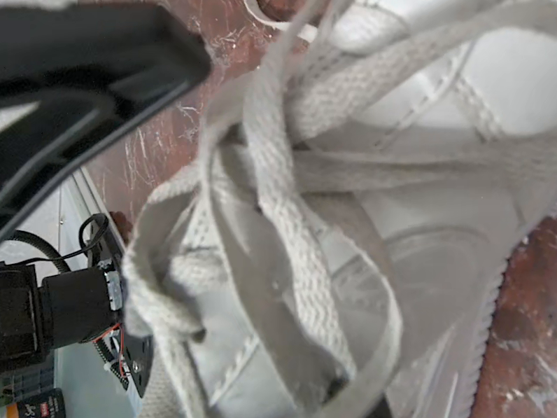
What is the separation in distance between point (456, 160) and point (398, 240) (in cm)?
1.7

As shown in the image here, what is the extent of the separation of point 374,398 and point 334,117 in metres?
0.04

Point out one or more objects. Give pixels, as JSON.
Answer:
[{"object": "tangled laces", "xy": [349, 113]}]

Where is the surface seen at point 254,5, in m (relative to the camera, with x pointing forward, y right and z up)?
(0.257, -0.013, 0.107)

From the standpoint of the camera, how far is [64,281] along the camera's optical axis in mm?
490

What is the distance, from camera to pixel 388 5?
0.08 metres

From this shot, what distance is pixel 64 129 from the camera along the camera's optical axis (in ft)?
0.24

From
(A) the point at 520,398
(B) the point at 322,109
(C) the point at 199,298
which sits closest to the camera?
(B) the point at 322,109

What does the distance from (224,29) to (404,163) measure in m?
0.24

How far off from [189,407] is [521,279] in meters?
0.10

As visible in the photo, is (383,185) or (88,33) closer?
(88,33)

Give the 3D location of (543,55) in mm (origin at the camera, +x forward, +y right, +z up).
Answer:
(71, 44, 24)

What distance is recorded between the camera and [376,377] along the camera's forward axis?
0.08 metres

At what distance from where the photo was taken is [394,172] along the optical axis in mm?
82

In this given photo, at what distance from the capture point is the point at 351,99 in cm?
7.6

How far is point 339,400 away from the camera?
0.08 meters

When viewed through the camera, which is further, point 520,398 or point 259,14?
point 259,14

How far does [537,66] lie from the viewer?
7.2 centimetres
